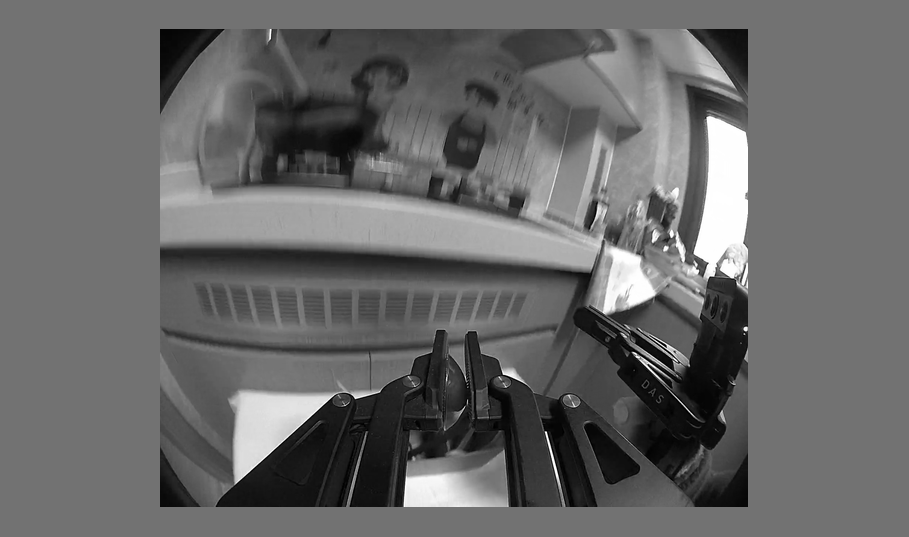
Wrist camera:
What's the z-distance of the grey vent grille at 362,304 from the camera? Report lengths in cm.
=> 27.1 cm
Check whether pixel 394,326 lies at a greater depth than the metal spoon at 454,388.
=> Yes
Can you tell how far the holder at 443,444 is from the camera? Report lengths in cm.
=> 21.2 cm
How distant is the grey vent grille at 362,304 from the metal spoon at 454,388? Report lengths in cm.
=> 20.7 cm
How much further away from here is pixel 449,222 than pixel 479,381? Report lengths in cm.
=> 16.6 cm
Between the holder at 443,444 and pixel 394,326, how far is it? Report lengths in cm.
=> 17.3 cm
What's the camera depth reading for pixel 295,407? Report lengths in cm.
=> 26.3 cm
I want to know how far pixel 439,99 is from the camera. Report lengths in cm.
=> 63.3 cm
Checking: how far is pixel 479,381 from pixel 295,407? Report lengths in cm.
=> 37.6 cm
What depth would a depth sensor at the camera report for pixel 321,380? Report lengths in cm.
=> 29.5 cm
